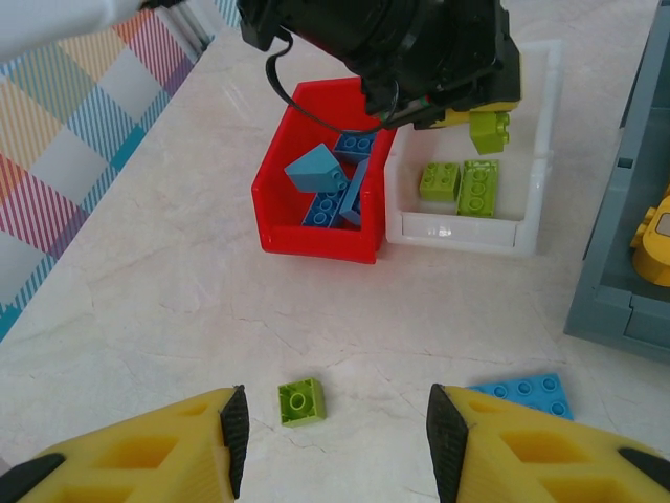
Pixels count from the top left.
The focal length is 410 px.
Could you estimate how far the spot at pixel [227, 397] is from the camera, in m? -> 0.082
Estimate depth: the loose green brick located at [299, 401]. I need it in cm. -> 33.7
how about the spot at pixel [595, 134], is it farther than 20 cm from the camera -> Yep.
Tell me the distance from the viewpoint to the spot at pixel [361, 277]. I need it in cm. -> 39.0
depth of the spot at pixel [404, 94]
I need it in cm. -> 25.7
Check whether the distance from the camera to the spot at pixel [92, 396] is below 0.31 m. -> Nope.
